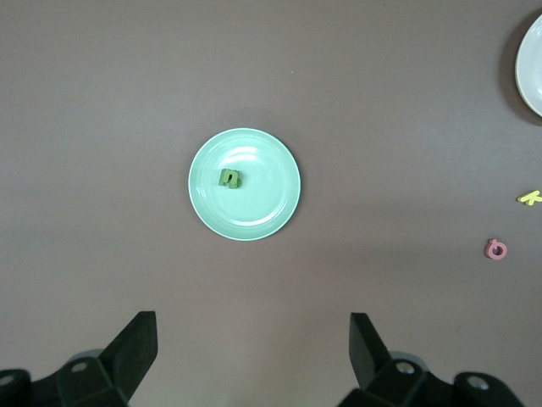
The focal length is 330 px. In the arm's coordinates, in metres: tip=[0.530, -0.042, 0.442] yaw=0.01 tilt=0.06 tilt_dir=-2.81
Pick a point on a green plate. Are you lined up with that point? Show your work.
Green plate: pixel (271, 211)
Where the gripper would land: (281, 216)
Offset right in the picture ≈ -0.019 m
Offset up in the picture ≈ 0.007 m
Picture right, in the arm's axes = (cos(yaw), sin(yaw)) = (cos(0.01), sin(0.01)) = (1.000, 0.010)
Picture up, in the arm's axes = (-sin(yaw), cos(yaw)) = (-0.010, 1.000)
Move = offset right × picture right + offset up × picture up = -0.019 × (1.000, 0.010) + 0.007 × (-0.010, 1.000) = (-0.019, 0.007) m
New position = tip + move = (0.530, -0.042) + (-0.019, 0.007) = (0.511, -0.035) m
Distance to move = √((-0.019)² + 0.007²) = 0.02025 m
Lined up (within 0.02 m)? 0.02025 ≥ 0.02, so no
